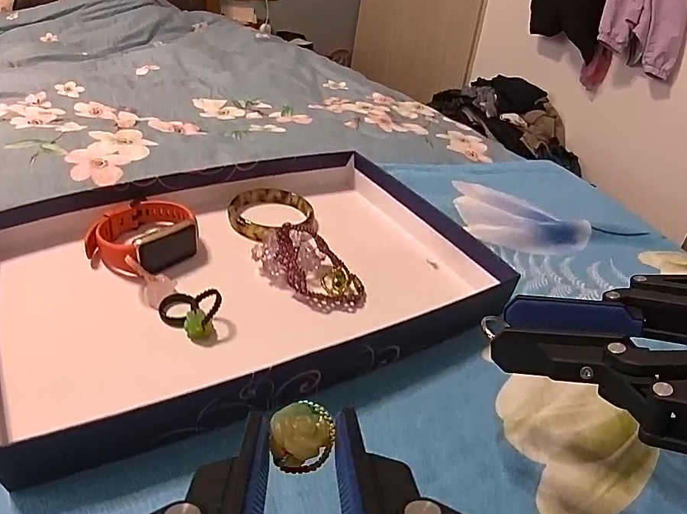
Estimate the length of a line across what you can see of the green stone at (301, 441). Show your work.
True span ≈ 1.6 cm
Opposite edges: (301, 403), (301, 464)
Apparent span = 464 - 403 = 61 px
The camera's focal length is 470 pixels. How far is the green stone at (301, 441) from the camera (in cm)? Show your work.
Distance = focal length * true span / apparent span = 470 * 1.6 / 61 = 12.3 cm
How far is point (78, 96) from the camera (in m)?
0.737
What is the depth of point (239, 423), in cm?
20.4
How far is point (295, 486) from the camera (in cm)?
18.3
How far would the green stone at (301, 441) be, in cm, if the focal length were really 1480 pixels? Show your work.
Distance = focal length * true span / apparent span = 1480 * 1.6 / 61 = 38.8 cm
